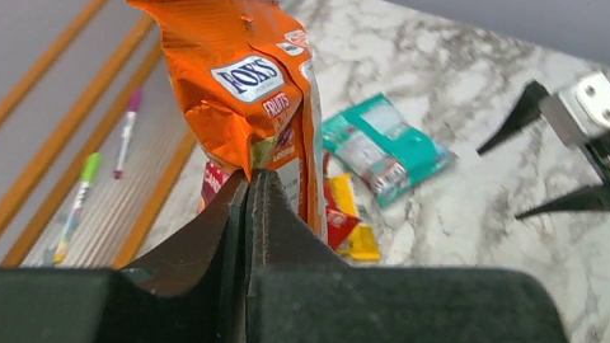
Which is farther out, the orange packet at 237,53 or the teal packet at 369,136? That would be the teal packet.
